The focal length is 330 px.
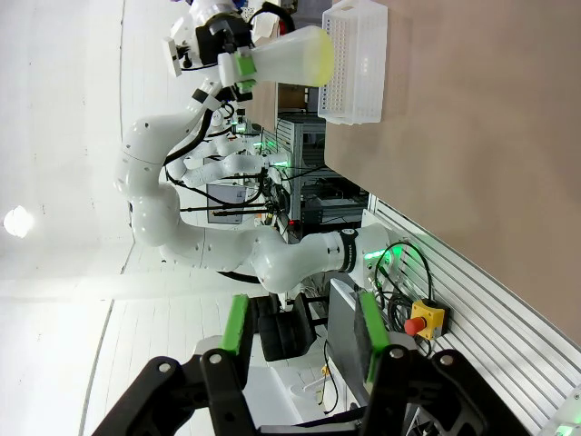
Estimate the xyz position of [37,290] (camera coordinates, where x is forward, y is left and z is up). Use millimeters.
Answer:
(3076, 3095, -844)

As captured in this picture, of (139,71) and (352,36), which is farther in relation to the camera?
(139,71)

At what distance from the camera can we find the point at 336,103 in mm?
832

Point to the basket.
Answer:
(354, 64)

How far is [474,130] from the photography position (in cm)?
43.1

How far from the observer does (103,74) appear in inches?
138.21

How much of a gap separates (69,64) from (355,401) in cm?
471.4

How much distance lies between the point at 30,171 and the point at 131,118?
1690 millimetres

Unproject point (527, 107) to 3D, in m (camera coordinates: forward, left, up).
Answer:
(0.328, -0.301, 0.144)

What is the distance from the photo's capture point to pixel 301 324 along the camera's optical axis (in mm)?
2533

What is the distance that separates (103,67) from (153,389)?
464.8 centimetres

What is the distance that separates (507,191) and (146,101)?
4.400 m

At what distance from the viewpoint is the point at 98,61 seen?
3.422 meters

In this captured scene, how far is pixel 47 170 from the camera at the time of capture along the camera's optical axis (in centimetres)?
361.9

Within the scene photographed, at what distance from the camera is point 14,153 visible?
131.00 inches

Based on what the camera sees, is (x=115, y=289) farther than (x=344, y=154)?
Yes

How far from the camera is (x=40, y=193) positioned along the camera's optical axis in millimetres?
3658

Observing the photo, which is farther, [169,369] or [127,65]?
[127,65]
